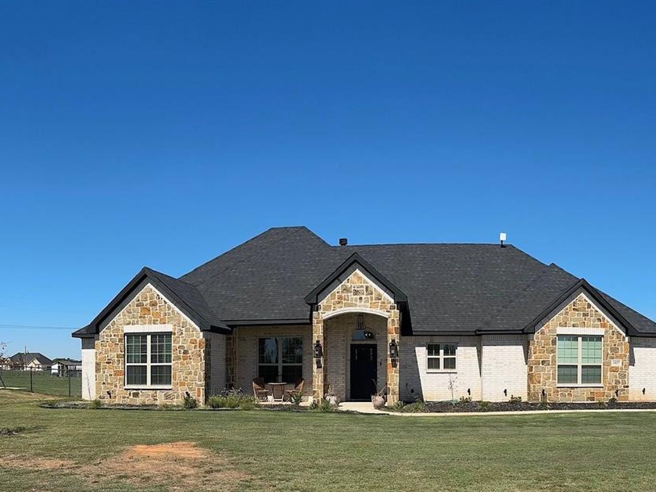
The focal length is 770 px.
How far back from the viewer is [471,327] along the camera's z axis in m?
31.7

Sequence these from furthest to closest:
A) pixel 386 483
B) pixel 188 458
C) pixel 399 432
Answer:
pixel 399 432 → pixel 188 458 → pixel 386 483

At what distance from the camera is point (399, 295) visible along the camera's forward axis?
28.9 meters

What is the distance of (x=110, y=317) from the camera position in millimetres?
30189

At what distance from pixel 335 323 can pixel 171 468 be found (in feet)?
56.5

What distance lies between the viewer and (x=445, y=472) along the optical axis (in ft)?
46.0

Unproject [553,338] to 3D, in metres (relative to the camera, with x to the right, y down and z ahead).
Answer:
(8.96, 3.68, 30.56)

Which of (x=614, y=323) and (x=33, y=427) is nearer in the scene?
(x=33, y=427)

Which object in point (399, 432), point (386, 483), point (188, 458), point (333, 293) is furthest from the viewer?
point (333, 293)

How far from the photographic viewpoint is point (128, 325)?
30.0 metres

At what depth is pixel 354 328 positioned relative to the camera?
104ft

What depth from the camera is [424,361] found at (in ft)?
105

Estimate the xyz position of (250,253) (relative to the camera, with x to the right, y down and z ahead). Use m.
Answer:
(-3.76, 0.38, 37.83)

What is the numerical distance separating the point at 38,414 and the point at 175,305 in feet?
22.1

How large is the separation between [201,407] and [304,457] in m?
13.6

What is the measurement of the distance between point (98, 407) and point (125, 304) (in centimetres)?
411

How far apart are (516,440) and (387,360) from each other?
37.6ft

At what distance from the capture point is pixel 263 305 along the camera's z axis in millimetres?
32539

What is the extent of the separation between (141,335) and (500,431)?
15142 mm

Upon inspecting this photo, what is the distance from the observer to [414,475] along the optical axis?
13.9 metres

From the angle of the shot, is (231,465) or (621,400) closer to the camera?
(231,465)

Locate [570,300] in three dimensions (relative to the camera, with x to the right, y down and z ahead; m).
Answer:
(9.68, 2.19, 30.63)

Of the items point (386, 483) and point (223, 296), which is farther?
point (223, 296)
